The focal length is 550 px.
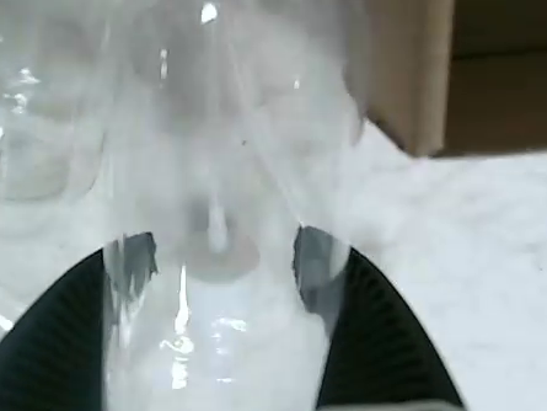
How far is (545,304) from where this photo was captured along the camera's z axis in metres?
0.184

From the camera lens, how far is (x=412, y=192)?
158 millimetres

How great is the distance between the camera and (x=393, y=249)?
166mm

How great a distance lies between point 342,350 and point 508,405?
0.427ft

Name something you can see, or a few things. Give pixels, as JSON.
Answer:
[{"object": "box", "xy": [409, 32]}, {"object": "clear bottle", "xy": [208, 131]}]

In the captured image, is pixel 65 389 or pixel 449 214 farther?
pixel 449 214

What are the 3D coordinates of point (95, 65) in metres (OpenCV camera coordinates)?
(-0.046, -0.036, 0.140)

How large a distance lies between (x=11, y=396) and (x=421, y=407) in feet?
0.199

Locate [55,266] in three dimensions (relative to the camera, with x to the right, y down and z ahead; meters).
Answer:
(-0.066, 0.019, 0.166)

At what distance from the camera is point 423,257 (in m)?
0.169

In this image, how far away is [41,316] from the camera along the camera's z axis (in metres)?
0.100

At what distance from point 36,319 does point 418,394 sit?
6.7 cm

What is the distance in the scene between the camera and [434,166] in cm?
15.7

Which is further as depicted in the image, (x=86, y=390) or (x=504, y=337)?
(x=504, y=337)

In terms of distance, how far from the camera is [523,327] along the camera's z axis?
0.188m

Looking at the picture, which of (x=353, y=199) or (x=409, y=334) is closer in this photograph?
(x=409, y=334)

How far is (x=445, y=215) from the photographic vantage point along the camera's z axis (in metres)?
0.163

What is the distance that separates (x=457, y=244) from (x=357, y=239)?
2.9 cm
